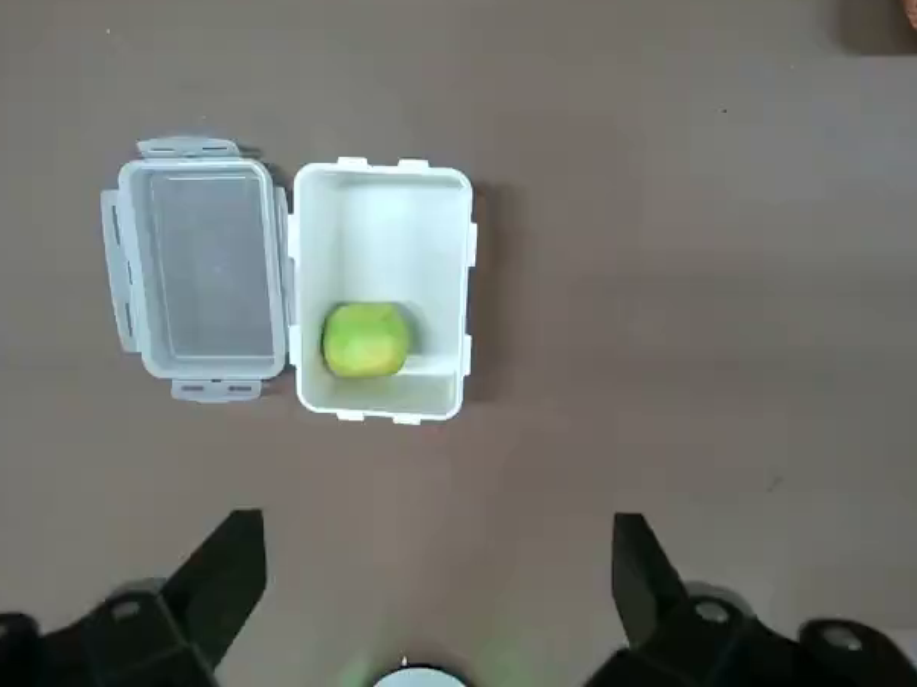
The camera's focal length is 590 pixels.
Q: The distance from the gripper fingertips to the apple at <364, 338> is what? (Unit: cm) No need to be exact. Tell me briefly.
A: roughly 39 cm
